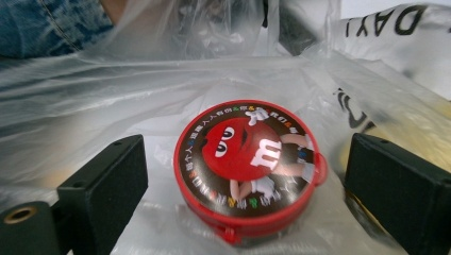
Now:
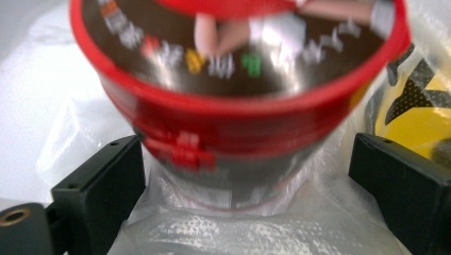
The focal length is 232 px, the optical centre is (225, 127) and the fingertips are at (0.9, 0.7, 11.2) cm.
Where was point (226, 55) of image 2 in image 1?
[243, 198]
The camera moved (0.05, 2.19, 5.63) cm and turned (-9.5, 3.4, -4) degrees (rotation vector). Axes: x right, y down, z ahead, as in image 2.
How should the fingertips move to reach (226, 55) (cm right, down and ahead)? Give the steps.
Same point in image 1: (243, 198)
Lens distortion: small
With the camera's turn undone = (243, 198) rotated by (9.5, -3.4, 4) degrees = (225, 158)
Disparity in y = 158 − 55 = 103 px
Pixels from centre = 158 − 127 = 31 px
Depth = (focal length × move down − pixels from centre × move ahead) ÷ disparity = (232 × 2.19 − 31 × 5.63) ÷ 103 = (508.08 − 174.53) ÷ 103 = 333.55 ÷ 103 = 3.2 cm
Right of the camera = (x − centre x) × depth ÷ focal length = (226 − 225) × 3.2 ÷ 232 = 0.0 cm
Down from the camera = (y − centre y) × depth ÷ focal length = (55 − 127) × 3.2 ÷ 232 = -1.0 cm
From the fingertips = (right, down, depth) − fingertips = (0.0, -1.0, 3.2) − (0.9, 0.7, 11.2) = (-0.9, -1.7, -8.0) cm
Between the fingers? no
